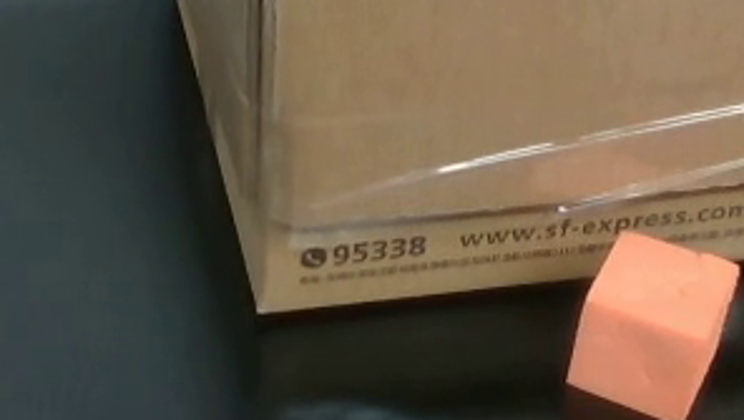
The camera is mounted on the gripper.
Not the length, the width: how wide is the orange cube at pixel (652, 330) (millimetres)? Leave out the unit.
39
